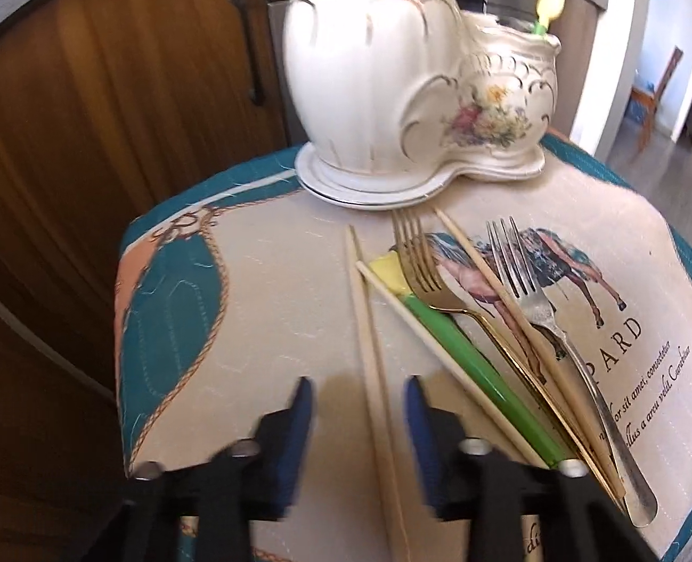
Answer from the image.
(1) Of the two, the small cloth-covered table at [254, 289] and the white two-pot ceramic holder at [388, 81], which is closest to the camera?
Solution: the white two-pot ceramic holder
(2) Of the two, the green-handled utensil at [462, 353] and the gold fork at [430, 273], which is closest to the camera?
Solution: the green-handled utensil
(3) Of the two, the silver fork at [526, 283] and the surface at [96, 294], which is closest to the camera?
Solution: the silver fork at [526, 283]
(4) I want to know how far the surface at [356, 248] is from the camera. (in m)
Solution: 0.181 m
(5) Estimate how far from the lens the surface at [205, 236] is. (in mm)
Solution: 190 mm
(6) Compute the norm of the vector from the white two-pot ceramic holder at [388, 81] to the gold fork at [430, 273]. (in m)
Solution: 0.098 m
